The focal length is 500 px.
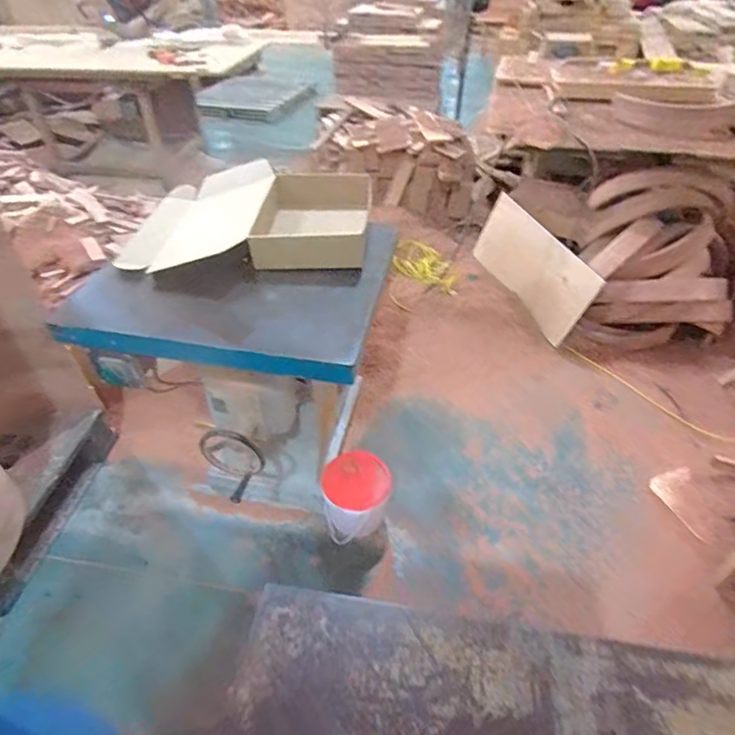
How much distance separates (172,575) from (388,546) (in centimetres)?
63.4

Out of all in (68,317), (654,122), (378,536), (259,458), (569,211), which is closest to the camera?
(68,317)

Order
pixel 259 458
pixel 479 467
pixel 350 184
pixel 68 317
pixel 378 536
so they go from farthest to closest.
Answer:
1. pixel 479 467
2. pixel 378 536
3. pixel 350 184
4. pixel 259 458
5. pixel 68 317

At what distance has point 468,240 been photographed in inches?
106.67

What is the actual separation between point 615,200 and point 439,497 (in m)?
1.49

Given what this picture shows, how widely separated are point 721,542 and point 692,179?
1.47 metres

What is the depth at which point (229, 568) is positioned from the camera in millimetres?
1472

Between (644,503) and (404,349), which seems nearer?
(644,503)

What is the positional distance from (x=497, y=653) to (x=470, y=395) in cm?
148.7

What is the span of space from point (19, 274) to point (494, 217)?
194.6cm

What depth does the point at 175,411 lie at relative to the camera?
1.78m

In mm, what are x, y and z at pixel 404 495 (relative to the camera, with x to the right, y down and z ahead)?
(124, 431, 1681)

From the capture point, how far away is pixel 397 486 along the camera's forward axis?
5.574 ft

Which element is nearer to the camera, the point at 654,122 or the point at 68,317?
the point at 68,317

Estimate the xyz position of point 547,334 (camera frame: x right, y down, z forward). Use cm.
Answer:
(78.4, -14.4, 217.2)

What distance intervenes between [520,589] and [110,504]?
1291 mm

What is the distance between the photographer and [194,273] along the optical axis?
113.8cm

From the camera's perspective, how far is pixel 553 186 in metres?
2.37

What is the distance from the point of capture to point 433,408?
6.484ft

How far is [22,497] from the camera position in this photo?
136.5 centimetres

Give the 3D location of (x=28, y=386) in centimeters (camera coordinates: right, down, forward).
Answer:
(-106.4, 6.0, 157.0)

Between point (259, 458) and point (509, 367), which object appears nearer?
point (259, 458)

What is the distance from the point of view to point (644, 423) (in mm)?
1900
